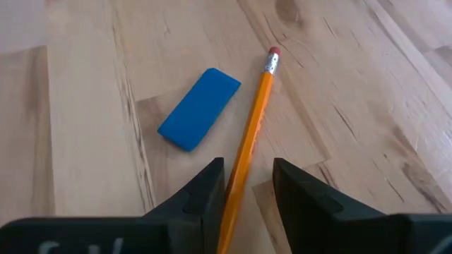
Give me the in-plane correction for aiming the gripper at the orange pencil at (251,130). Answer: left 0.0 centimeters / up 1.4 centimeters
